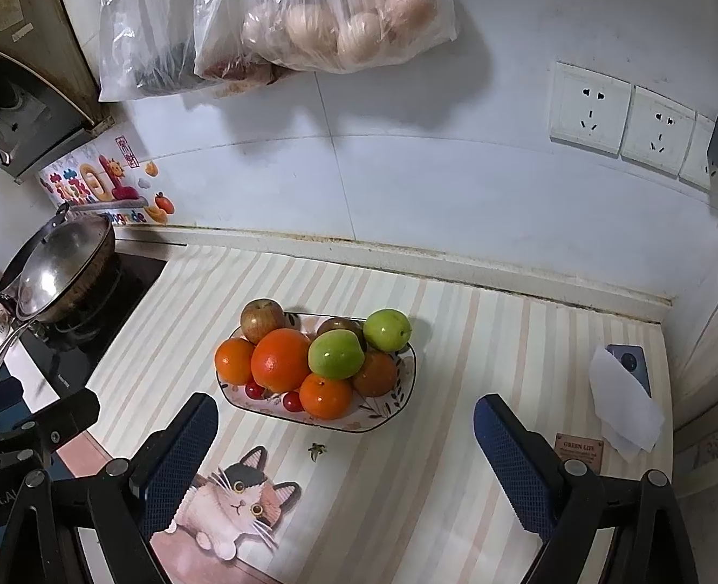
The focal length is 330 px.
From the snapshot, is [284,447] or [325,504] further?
[284,447]

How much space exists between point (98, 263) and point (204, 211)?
0.249 m

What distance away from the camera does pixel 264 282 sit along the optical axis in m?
0.573

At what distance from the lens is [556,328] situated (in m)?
0.424

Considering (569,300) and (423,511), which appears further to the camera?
(569,300)

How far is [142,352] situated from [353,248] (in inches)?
16.93

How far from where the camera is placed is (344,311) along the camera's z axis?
19.85 inches

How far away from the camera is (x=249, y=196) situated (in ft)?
1.752

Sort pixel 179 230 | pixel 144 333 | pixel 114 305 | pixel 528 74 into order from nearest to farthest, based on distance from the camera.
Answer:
1. pixel 528 74
2. pixel 144 333
3. pixel 114 305
4. pixel 179 230

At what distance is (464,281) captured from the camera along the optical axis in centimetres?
50.0

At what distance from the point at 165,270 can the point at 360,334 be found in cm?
50.3

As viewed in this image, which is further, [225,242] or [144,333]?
[225,242]

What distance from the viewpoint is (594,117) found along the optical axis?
0.245 metres

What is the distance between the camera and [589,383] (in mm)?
362

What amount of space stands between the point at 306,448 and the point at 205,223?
0.499 meters

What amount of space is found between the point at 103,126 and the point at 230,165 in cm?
26.4

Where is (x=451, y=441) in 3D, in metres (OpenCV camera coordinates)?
(0.111, 0.175, 0.356)

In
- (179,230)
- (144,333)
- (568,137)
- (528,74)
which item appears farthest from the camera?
(179,230)

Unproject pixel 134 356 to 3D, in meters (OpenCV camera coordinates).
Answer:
(-0.417, 0.117, 0.509)

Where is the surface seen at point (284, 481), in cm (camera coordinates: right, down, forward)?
(-8.9, 22.9, 35.0)

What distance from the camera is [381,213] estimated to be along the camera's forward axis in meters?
0.474

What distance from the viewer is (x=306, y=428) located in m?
0.393

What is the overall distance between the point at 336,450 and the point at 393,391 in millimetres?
102
